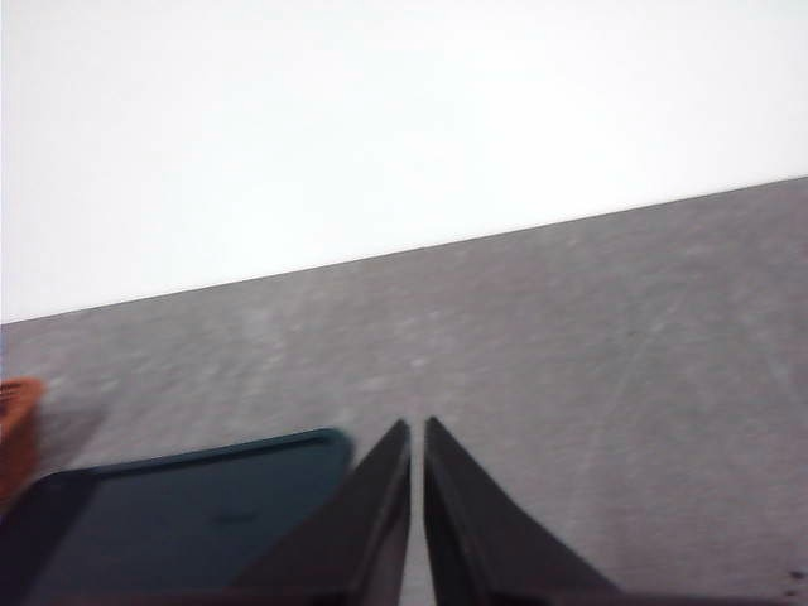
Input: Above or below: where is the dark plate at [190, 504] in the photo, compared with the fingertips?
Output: below
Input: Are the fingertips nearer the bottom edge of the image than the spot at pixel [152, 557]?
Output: no
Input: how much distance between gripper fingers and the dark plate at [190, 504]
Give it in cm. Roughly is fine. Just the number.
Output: 35
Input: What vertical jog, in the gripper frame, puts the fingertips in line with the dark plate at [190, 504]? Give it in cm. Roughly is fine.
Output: down 21
